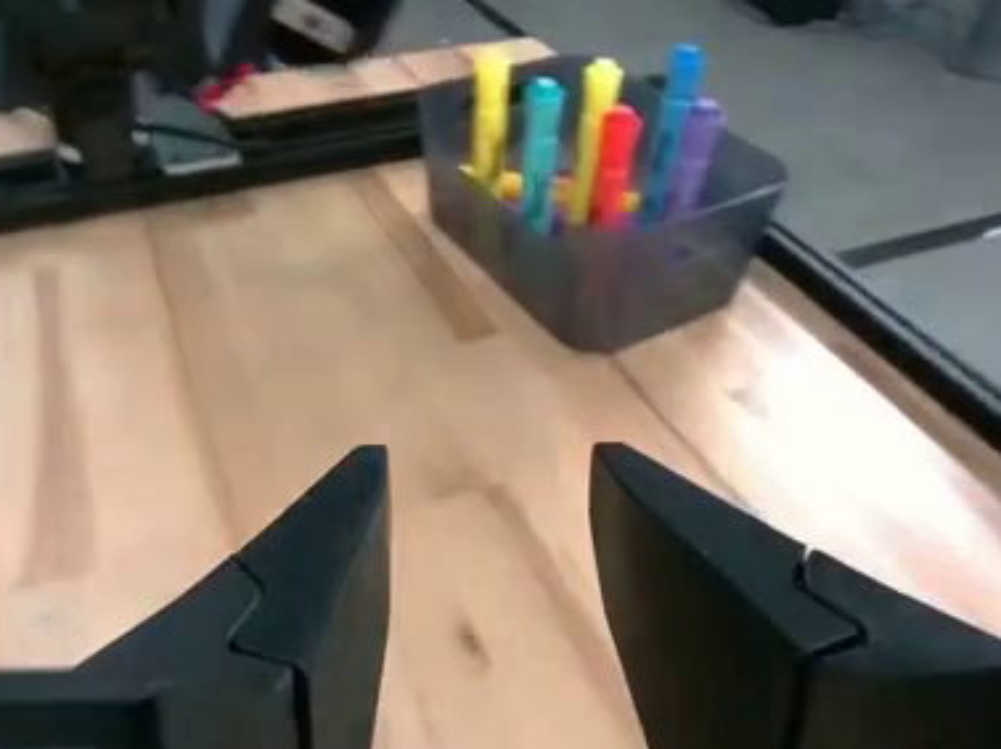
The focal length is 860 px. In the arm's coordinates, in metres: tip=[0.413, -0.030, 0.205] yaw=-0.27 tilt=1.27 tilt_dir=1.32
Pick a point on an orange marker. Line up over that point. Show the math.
Orange marker: at (623, 123)
Where the gripper would land: below the picture
Gap right in the picture ≈ 0.078 m
Gap up in the picture ≈ 0.312 m
Picture right, in the arm's axes = (cos(yaw), sin(yaw)) = (cos(-0.27), sin(-0.27)) = (0.964, -0.267)
Picture up, in the arm's axes = (-sin(yaw), cos(yaw)) = (0.267, 0.964)
Move = gap right × picture right + gap up × picture up = 0.078 × (0.964, -0.267) + 0.312 × (0.267, 0.964) = (0.158, 0.280) m
Target = tip + move = (0.413, -0.030) + (0.158, 0.280) = (0.571, 0.250) m
Length of the move = √(0.158² + 0.280²) = 0.322 m
Lined up already (within 0.02 m)? 0.322 ≥ 0.02, so no
